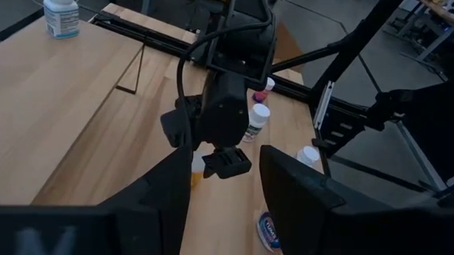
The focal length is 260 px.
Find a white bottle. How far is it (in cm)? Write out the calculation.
Location: (61, 6)
Endpoints: (45, 12), (77, 8)
Size in the image = √((77 - 45)² + (12 - 8)²) = 32 px
Actual size ≈ 5.3 cm
Depth = focal length · actual size / size in the image = 260 · 5.3 / 32 = 43.1 cm
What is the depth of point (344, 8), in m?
5.087
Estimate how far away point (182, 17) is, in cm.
293.4
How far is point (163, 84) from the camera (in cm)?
70.7
